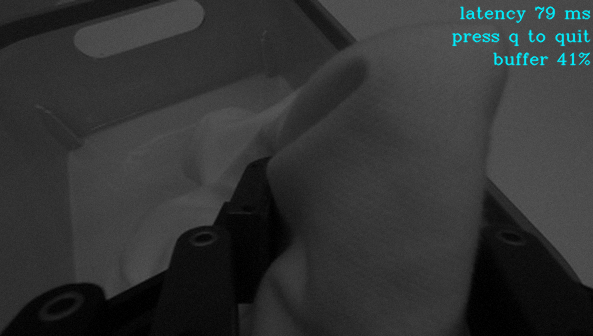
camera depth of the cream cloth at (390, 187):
6 cm.
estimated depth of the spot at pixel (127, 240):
21 cm.
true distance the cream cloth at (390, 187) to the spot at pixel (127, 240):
20 cm.
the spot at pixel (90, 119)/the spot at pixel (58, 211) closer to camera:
The spot at pixel (58, 211).
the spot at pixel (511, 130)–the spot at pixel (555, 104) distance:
5 cm.
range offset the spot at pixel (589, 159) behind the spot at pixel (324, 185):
15 cm.
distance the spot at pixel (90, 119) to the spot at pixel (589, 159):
35 cm.
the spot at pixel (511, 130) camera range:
24 cm.
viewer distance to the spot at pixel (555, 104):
25 cm.
